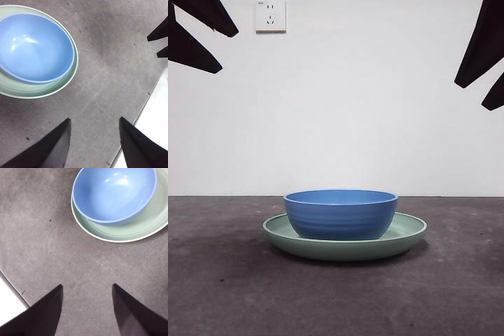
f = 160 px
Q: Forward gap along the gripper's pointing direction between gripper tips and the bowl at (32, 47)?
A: ~0.199 m
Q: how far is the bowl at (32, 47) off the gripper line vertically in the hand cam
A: up by 0.031 m
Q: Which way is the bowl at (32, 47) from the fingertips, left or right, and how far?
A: left by 0.119 m
